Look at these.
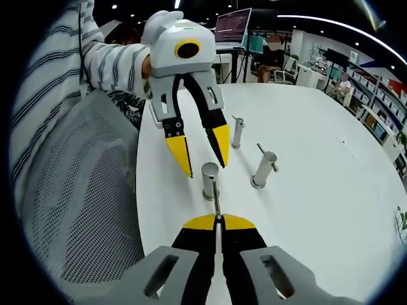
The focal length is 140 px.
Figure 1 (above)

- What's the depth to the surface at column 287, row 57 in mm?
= 2178
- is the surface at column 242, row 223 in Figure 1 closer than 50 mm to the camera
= No
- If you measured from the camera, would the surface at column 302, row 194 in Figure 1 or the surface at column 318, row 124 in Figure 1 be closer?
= surface at column 302, row 194 in Figure 1
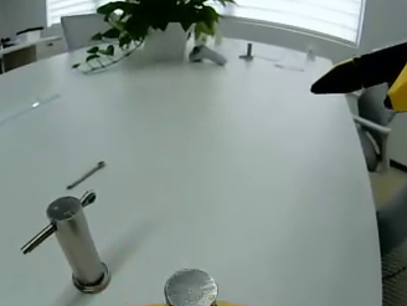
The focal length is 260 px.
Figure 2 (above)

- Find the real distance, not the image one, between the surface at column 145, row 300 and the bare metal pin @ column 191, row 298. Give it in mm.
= 74
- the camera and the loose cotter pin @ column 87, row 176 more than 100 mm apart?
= Yes
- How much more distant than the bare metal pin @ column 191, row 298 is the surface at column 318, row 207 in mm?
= 151
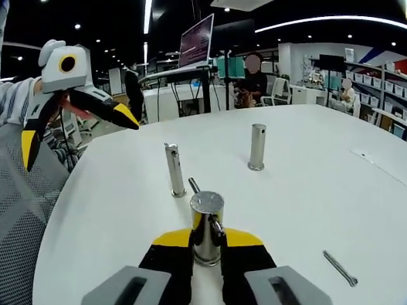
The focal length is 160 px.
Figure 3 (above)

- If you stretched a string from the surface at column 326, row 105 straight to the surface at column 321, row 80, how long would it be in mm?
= 843
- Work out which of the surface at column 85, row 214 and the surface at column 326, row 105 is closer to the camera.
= surface at column 85, row 214
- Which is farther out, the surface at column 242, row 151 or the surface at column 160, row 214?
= surface at column 242, row 151
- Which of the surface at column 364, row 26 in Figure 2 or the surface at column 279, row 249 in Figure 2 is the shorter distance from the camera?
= surface at column 279, row 249 in Figure 2
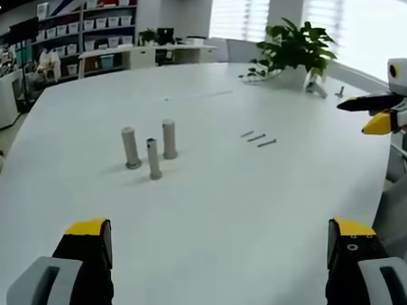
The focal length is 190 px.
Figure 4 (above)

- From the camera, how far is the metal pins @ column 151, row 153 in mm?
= 256
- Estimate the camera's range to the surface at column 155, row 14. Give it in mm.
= 4238
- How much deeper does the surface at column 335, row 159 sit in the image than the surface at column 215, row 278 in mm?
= 180
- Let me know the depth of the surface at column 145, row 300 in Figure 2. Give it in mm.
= 143
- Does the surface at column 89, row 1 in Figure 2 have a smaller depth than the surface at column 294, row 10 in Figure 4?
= No
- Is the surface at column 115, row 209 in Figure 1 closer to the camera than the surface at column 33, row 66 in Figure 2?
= Yes
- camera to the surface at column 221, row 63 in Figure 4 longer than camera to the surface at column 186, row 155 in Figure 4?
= Yes
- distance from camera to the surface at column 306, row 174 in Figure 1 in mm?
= 217
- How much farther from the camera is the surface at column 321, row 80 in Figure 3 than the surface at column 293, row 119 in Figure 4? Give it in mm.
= 2487
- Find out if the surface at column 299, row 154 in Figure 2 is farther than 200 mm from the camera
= Yes
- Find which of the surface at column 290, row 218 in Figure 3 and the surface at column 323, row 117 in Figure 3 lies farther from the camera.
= surface at column 323, row 117 in Figure 3
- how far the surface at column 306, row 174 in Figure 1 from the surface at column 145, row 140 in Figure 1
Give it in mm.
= 358
